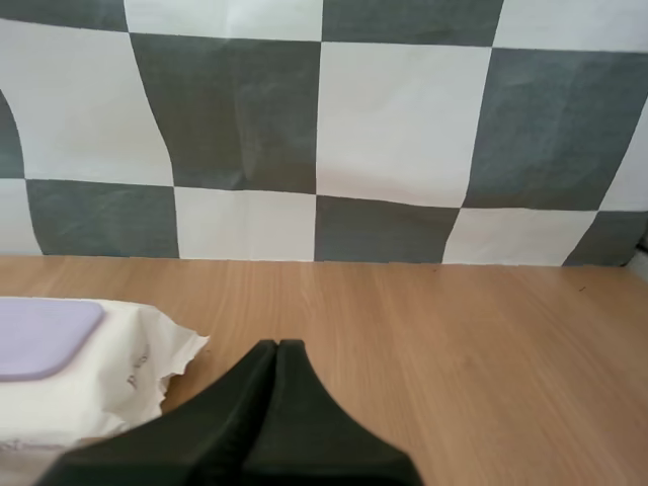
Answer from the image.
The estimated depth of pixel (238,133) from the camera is 378 millimetres.
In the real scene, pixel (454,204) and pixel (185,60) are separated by 297 millimetres, point to point.
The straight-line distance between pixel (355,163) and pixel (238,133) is 119 millimetres.
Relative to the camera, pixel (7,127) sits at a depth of 381 millimetres.
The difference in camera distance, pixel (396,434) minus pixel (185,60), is -66 millimetres.
